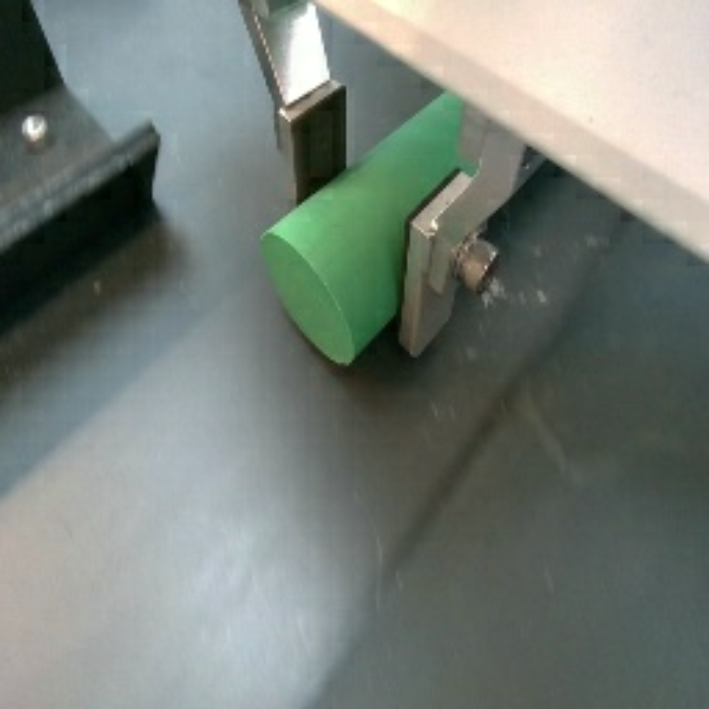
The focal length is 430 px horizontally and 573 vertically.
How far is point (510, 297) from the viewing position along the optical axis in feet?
0.514

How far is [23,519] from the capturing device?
0.397ft

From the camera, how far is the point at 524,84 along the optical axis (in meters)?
0.067

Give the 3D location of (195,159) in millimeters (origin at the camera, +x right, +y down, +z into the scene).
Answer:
(-66, -64, 189)

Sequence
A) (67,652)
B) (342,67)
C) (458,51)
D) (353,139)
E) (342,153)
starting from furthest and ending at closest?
(342,67) → (353,139) → (342,153) → (67,652) → (458,51)

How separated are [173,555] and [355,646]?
0.054m

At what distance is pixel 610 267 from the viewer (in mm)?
145

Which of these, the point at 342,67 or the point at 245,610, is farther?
the point at 342,67

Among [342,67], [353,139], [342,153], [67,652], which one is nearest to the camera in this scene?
[67,652]

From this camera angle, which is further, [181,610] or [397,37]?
[181,610]

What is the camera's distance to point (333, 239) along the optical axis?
0.122 m

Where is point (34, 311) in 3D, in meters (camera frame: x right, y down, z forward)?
(-0.111, -0.011, 0.152)

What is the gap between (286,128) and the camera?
0.424ft

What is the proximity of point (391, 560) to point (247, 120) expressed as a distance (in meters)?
0.161

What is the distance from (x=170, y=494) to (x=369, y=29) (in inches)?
4.10

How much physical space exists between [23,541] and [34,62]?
16.0 centimetres

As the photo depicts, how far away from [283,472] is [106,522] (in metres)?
0.051

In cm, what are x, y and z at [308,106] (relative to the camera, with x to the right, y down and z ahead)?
(-1.1, -5.6, 13.0)

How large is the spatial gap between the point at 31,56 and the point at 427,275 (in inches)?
7.54

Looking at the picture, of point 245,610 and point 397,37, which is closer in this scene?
point 397,37

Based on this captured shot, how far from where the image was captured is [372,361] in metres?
0.144

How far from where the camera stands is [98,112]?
0.203m

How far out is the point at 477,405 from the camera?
13.8cm
